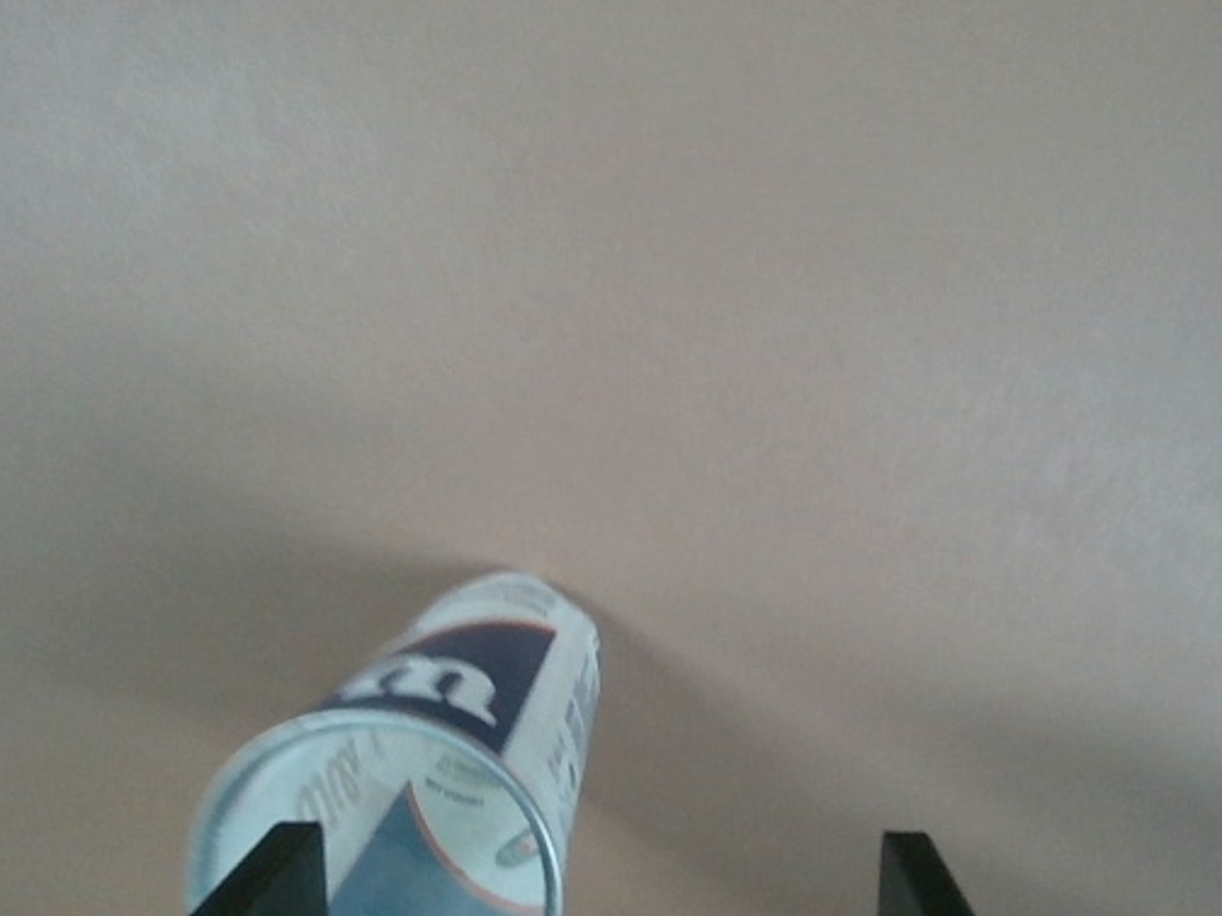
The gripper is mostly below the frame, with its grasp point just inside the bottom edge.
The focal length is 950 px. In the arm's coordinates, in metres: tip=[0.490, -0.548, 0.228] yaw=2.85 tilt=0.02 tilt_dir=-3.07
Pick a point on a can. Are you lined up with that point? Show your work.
Can: pixel (443, 713)
Going straight down, the gripper lands at: (628, 632)
Gap right in the picture ≈ -0.042 m
Gap up in the picture ≈ 0.014 m (measured parallel to the ground, though from here the point appears below the landing spot)
Picture right, in the arm's axes = (cos(yaw), sin(yaw)) = (cos(2.85), sin(2.85)) = (-0.958, 0.287)
Picture up, in the arm's axes = (-sin(yaw), cos(yaw)) = (-0.287, -0.958)
Move = gap right × picture right + gap up × picture up = -0.042 × (-0.958, 0.287) + 0.014 × (-0.287, -0.958) = (0.036, -0.025) m
Target = tip + move = (0.490, -0.548) + (0.036, -0.025) = (0.526, -0.573) m
Length of the move = √(0.036² + (-0.025)²) = 0.044 m
Lined up (within 0.02 m)? 0.044 ≥ 0.02, so no
